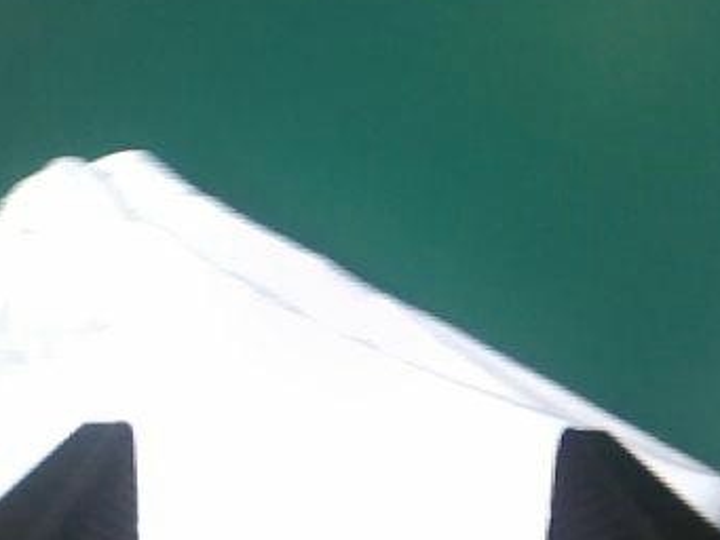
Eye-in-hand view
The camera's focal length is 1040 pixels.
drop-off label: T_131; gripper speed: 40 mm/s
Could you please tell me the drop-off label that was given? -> T_131
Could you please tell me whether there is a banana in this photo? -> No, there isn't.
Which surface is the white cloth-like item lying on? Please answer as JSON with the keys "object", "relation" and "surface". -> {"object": "white cloth-like item", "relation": "on", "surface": "green surface"}
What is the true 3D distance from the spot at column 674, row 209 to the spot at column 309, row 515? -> 13.9cm
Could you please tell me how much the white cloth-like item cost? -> I'm sorry, but its price can't be told from the photo.
